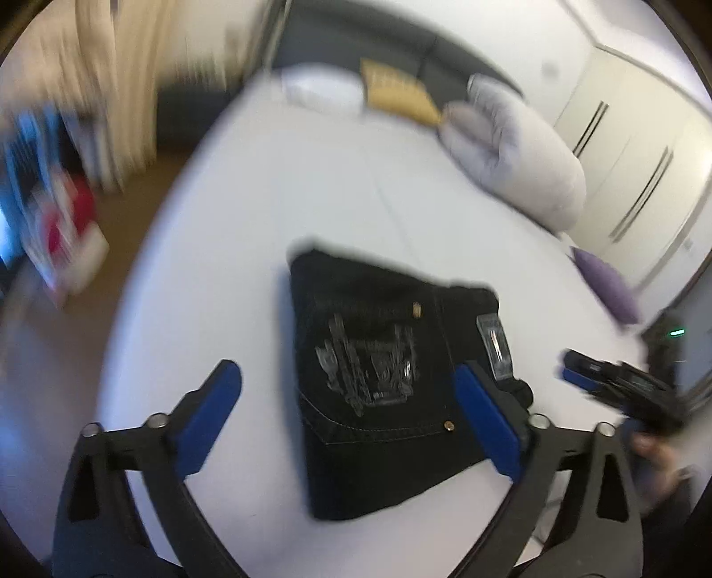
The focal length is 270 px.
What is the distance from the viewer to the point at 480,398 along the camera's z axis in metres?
0.087

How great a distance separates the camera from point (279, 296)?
0.344m

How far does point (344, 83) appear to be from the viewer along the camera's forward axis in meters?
1.139

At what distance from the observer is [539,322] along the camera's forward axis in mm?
525

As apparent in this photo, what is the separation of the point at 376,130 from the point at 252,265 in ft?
3.297

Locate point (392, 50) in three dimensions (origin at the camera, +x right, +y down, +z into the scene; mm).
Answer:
(229, -1311, 1105)

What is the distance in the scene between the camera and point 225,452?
0.199 meters

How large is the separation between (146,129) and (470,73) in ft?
6.146

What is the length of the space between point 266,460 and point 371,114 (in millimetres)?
1304

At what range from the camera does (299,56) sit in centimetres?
105.1

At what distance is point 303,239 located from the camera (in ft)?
1.430

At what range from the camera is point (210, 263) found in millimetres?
343

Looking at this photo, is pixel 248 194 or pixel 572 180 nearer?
pixel 248 194

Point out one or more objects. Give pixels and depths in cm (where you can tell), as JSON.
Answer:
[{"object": "white bed", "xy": [267, 231], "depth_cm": 42.1}, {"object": "black pants", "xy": [383, 378]}, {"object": "purple cushion", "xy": [608, 285]}]

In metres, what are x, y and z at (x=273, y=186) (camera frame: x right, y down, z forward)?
(-0.158, -0.199, 0.516)

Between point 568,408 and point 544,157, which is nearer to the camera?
point 568,408

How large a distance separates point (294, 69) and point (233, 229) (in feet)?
4.127
